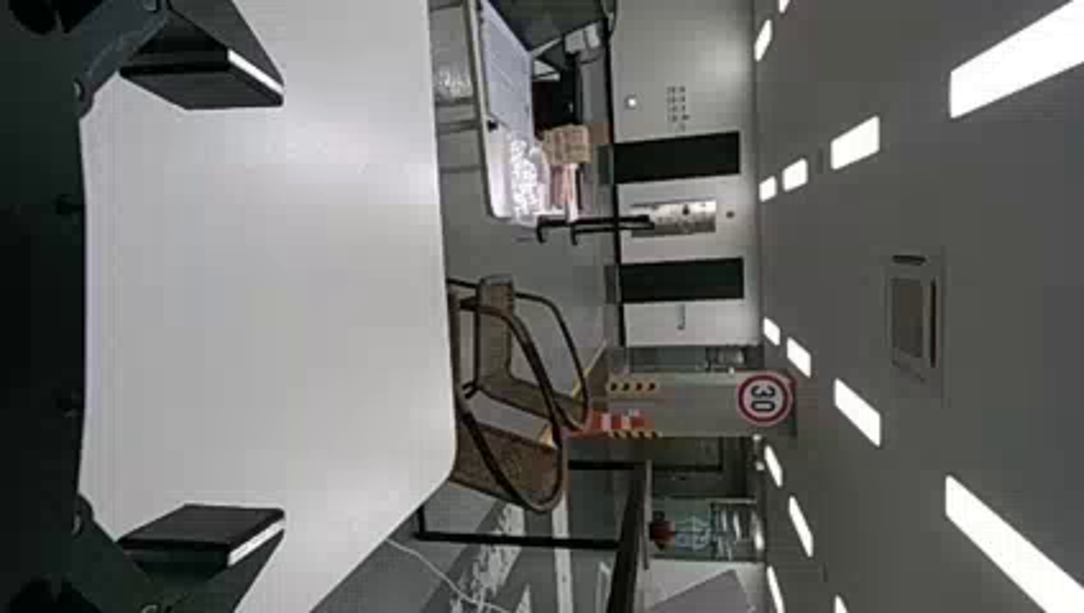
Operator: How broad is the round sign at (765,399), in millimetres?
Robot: 416
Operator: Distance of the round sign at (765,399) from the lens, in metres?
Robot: 4.650
